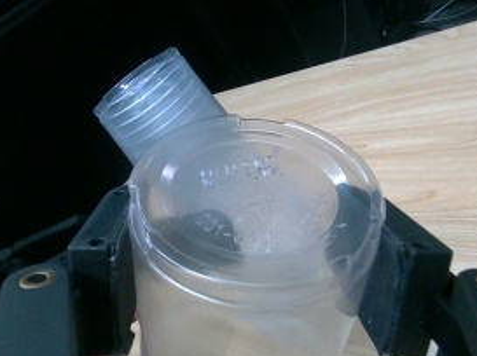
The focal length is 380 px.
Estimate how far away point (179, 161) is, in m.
0.089
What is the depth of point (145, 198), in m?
0.080
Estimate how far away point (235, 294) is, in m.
0.067
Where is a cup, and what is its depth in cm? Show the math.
Location: (257, 208)
Endpoints: (135, 260), (373, 260)
Apparent size = 373 - 135 = 238 px
Physical size ≈ 4.6 cm
Distance = focal length * physical size / apparent size = 380 * 4.6 / 238 = 7.3 cm
